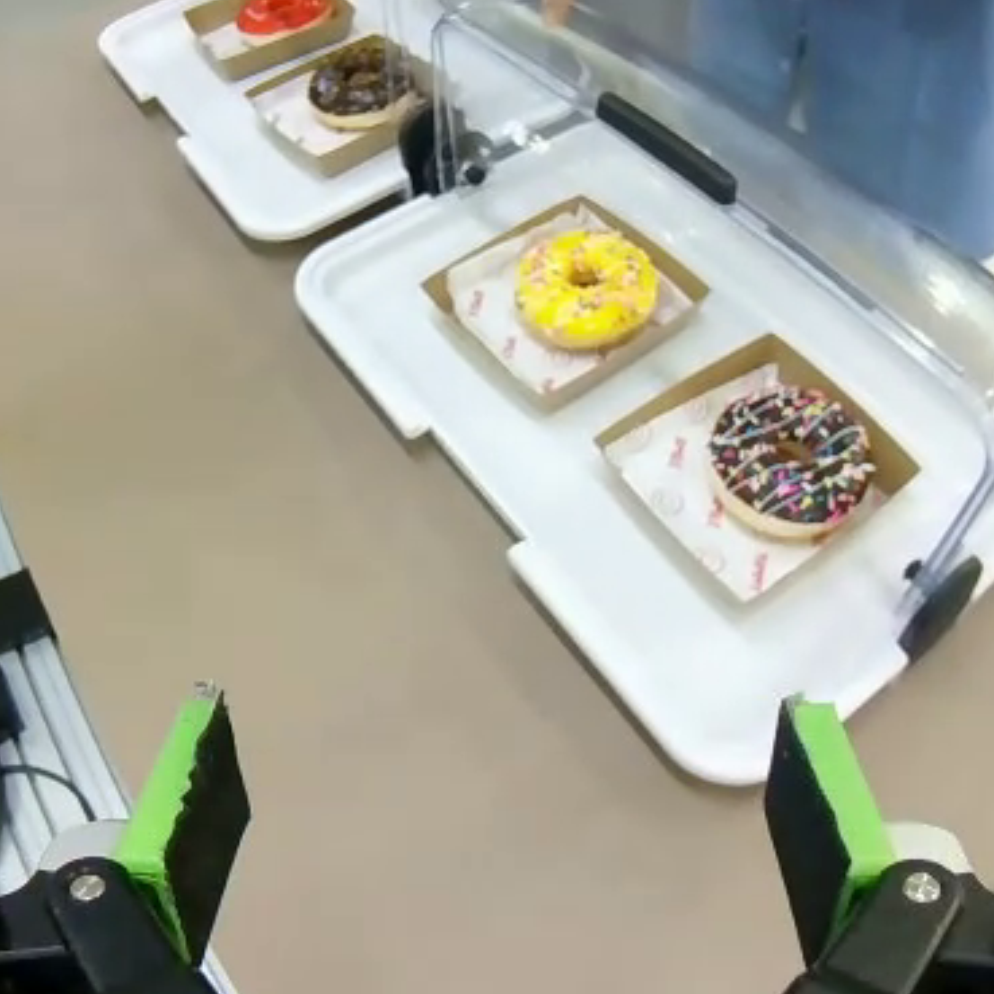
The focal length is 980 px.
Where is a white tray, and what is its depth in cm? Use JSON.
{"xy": [704, 664], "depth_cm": 48.8}
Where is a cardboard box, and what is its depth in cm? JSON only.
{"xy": [208, 17], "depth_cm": 92.1}
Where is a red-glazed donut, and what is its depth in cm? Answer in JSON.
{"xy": [284, 9], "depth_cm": 88.5}
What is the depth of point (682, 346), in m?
0.62
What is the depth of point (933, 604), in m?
0.44
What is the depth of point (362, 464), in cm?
59.4
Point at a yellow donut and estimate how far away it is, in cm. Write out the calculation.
Location: (585, 284)
Endpoints: (518, 290), (655, 290)
Size in the image = 655 - 518 = 137 px
True size: about 8.9 cm
Distance = focal length * true size / size in the image = 980 * 8.9 / 137 = 63.7 cm
